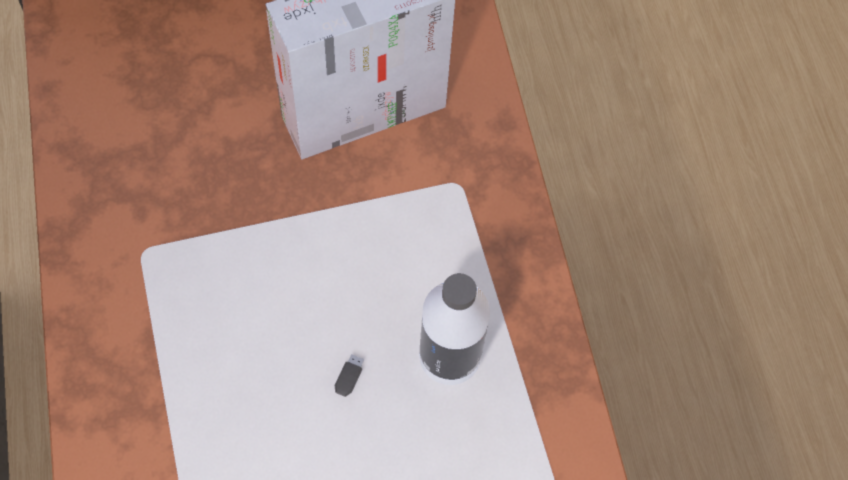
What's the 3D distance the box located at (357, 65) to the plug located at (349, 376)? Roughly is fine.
0.30 m
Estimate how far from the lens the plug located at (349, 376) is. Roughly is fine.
1.15 m
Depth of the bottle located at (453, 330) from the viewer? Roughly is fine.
1.05 m
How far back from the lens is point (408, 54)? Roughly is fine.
1.18 m
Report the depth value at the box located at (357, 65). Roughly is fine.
1.16 m
